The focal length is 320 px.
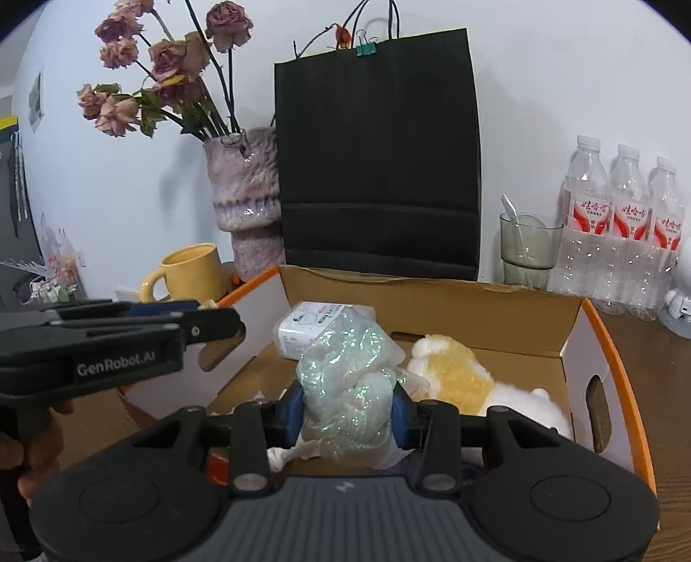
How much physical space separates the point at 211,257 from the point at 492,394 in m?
0.41

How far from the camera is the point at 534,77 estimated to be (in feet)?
0.91

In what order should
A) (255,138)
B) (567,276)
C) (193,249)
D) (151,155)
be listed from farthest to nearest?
(151,155) → (193,249) → (255,138) → (567,276)

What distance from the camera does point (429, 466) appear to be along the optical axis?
0.202 feet

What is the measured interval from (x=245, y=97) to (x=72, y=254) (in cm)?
138.5

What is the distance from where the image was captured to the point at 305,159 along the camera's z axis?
364 mm

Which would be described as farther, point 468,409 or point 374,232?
point 374,232

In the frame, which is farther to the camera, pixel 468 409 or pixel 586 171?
pixel 586 171

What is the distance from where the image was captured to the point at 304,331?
0.29 m

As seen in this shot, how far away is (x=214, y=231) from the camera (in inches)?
25.37

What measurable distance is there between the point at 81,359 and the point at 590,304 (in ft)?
1.09

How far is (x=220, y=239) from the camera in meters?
0.65

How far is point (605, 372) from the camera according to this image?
0.554 ft

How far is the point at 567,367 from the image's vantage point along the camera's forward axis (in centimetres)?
24.5

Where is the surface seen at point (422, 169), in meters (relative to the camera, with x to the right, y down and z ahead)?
(0.080, -0.150, 0.309)

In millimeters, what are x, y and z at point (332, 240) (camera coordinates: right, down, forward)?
(-18, -91, 400)

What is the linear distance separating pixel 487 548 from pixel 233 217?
1.548 ft
